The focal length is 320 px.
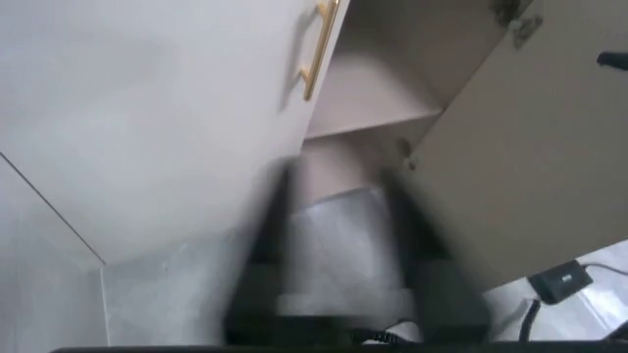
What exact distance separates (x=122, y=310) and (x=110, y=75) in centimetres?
61.1

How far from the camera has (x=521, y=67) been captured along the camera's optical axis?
0.561 meters

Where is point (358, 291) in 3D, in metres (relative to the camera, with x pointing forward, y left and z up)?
(0.890, -0.127, -0.309)

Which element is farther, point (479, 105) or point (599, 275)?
point (599, 275)

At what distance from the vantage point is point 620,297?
1.118 meters

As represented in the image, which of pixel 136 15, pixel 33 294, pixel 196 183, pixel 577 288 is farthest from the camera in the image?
pixel 577 288

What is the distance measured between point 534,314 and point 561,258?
45.4cm

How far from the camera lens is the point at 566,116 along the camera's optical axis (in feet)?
1.761

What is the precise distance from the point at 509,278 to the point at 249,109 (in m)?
0.717

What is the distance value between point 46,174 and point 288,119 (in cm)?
32.5

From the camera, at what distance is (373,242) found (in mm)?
984

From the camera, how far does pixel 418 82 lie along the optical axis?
760mm

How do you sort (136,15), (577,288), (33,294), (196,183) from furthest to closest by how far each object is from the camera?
1. (577,288)
2. (196,183)
3. (33,294)
4. (136,15)

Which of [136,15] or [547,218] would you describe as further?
[547,218]

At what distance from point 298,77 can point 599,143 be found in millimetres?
500

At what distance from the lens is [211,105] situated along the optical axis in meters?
0.417

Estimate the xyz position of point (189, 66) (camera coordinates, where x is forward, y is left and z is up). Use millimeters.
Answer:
(351, 136, 126)

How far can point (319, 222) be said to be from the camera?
0.970 meters

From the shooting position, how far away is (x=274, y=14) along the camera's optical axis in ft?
1.122

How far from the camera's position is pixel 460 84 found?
67.6 centimetres

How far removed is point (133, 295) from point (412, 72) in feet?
2.786

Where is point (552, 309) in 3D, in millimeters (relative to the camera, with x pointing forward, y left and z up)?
(1003, -763, -409)
